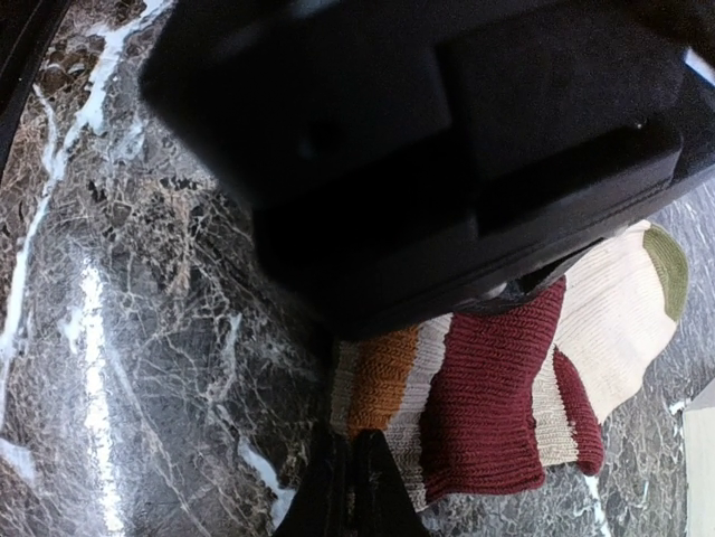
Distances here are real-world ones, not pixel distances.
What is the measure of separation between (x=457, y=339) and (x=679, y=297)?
7.44 inches

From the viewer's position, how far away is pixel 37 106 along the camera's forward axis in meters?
0.10

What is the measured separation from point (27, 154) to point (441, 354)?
14.6 centimetres

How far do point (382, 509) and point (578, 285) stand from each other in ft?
0.42

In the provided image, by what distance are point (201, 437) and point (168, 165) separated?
0.08 meters

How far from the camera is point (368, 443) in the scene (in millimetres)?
86

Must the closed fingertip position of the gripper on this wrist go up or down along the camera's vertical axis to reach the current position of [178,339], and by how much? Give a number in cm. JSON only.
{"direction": "up", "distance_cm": 3.3}

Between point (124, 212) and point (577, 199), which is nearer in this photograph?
point (577, 199)

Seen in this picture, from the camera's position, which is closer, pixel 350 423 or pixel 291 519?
pixel 291 519

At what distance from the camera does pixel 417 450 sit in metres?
0.10

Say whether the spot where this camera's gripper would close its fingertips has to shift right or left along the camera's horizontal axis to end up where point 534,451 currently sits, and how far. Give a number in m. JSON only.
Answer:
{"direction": "right", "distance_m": 0.056}

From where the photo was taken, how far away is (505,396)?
0.10 metres

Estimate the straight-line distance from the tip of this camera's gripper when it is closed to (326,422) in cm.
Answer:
1.3

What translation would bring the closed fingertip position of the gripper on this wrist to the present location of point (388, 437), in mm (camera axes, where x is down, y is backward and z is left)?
(-7, 0, -10)

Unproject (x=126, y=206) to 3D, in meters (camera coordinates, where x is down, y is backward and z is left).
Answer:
(-0.018, -0.100, 0.066)

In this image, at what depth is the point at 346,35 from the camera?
19 mm

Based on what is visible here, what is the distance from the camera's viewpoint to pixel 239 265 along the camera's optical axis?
0.349 ft

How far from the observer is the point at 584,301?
0.14 metres

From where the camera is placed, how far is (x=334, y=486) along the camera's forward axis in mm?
77

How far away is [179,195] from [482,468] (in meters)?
0.12

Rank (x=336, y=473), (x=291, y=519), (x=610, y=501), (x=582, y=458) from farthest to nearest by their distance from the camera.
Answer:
(x=610, y=501), (x=582, y=458), (x=336, y=473), (x=291, y=519)

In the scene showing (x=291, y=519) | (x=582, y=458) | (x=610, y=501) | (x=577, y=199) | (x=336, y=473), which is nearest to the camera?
(x=577, y=199)

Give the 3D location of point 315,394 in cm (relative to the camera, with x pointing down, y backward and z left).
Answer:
(3.5, -10.1, 0.9)

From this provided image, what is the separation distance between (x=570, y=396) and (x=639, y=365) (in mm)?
70

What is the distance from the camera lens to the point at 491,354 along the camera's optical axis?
10.0 centimetres

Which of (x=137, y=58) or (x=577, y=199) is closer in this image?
(x=577, y=199)

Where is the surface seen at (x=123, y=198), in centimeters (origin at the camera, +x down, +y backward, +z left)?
(-2.1, -10.0, 6.7)
